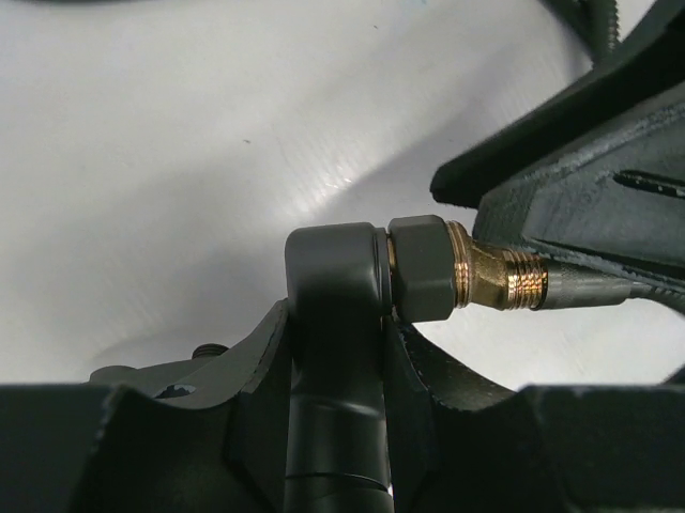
Q1. Quick one: the spot at pixel 139,494 or the spot at pixel 29,25, which is farther out from the camera? Use a full sentence.
A1. Of the spot at pixel 29,25 and the spot at pixel 139,494, the camera is farther from the spot at pixel 29,25.

Q2. Can you tell if the spot at pixel 106,83 is closer to the camera than the spot at pixel 432,448? Answer yes or no.
A2. No

Q3. What depth would a depth sensor at the camera report for the spot at pixel 311,171? Use a full sentence.
A3. Seen from the camera, the spot at pixel 311,171 lies at a depth of 9.2 inches.

